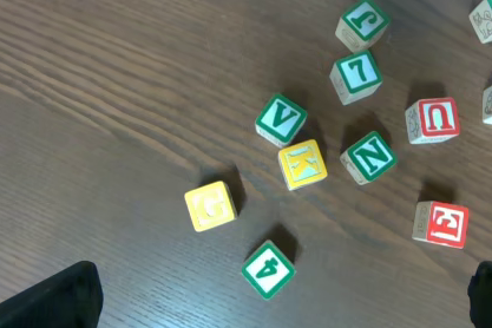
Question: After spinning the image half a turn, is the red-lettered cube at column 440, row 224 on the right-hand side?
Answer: no

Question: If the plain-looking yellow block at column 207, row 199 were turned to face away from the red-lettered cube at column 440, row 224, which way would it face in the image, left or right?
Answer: left

